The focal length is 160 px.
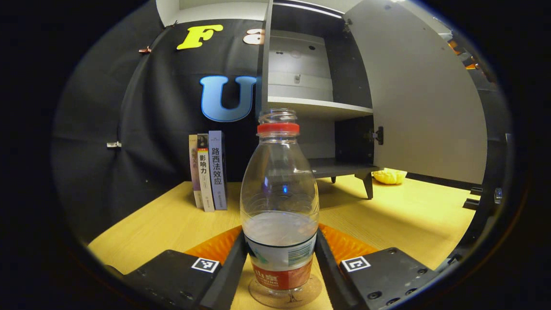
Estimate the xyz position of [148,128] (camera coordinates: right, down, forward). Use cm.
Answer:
(-70.0, -15.9, 62.5)

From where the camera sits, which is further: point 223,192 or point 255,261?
point 223,192

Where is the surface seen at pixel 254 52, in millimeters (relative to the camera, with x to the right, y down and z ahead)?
(-134, -707, 745)

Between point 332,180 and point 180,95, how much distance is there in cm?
92.7

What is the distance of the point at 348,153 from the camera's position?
0.574m

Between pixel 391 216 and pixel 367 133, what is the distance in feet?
1.032

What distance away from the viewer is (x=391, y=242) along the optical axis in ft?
0.668

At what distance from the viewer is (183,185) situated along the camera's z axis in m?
0.642

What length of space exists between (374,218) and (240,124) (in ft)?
2.370

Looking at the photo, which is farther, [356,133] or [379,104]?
[356,133]

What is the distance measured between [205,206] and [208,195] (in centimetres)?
4.1

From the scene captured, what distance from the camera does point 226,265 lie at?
0.237 feet

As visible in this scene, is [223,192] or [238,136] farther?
[238,136]

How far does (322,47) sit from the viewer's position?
65.8 centimetres

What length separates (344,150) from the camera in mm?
607

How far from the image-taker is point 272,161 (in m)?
0.104

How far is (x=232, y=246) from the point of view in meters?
0.095
